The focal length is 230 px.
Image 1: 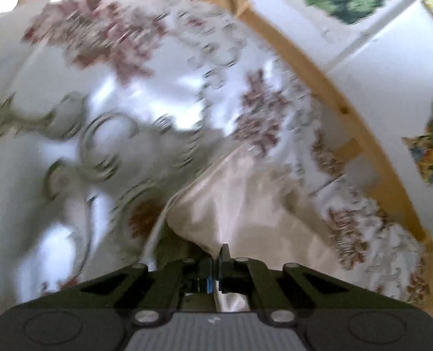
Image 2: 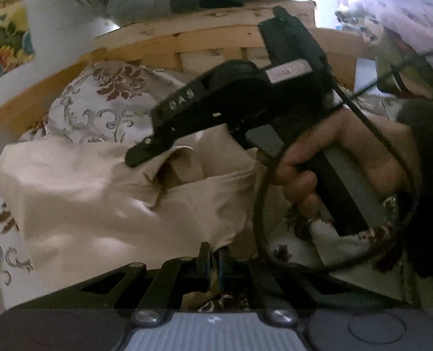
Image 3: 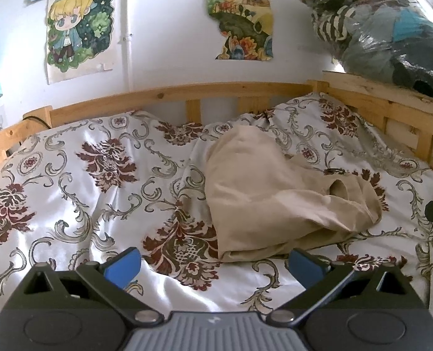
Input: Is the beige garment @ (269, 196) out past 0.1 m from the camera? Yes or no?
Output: yes
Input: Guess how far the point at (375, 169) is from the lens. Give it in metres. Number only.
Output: 0.472
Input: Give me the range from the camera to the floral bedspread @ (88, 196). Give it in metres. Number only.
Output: 0.404
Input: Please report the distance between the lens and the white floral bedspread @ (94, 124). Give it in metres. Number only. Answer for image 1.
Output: 0.151
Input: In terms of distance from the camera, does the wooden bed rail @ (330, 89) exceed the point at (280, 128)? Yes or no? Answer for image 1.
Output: yes
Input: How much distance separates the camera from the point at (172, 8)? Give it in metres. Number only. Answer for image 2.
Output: 0.451
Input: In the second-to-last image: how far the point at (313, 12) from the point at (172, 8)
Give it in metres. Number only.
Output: 0.329
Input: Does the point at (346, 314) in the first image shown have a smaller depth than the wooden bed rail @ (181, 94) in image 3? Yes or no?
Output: yes
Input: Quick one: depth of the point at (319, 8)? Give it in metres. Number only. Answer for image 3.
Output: 0.616
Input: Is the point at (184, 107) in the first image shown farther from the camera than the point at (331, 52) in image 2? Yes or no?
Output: no
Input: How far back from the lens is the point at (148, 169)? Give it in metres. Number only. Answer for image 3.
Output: 0.551
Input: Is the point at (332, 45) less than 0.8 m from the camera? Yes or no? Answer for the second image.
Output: yes
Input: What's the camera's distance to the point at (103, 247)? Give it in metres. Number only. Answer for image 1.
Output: 0.145
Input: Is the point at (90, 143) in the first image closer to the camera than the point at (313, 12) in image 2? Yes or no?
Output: yes
